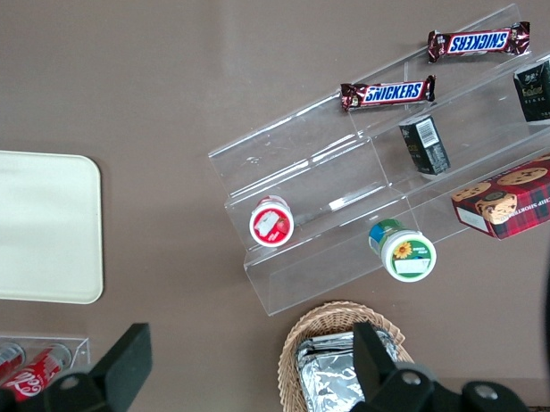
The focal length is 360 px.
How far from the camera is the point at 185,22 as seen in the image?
53.9cm

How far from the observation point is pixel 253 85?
55.2 cm

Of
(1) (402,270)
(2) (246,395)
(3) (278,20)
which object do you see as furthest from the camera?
(2) (246,395)

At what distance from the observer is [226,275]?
2.005ft

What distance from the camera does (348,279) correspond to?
52.1 centimetres

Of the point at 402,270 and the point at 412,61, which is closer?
the point at 402,270

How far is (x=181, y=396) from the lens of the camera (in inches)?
25.66

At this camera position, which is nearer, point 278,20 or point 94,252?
point 278,20

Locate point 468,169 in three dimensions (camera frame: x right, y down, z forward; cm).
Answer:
(29.7, -5.6, 54.4)

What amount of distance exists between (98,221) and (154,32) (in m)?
0.316

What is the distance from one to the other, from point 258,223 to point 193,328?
319 millimetres

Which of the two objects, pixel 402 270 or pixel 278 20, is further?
pixel 278 20

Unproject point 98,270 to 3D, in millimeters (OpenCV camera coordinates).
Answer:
(-302, 111, 613)

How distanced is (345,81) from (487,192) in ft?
0.884

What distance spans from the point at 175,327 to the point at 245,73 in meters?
0.448

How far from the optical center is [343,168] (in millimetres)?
573

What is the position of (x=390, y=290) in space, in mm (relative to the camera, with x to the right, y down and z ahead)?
(199, 145, 610)

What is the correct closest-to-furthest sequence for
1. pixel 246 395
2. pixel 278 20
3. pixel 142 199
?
pixel 278 20
pixel 142 199
pixel 246 395

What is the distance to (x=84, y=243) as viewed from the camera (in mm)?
606

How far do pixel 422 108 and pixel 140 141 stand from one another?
1.443 ft

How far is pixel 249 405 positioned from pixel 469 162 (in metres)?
0.562

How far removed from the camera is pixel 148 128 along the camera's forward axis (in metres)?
0.567

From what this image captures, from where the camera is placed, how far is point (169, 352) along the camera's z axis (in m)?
0.638
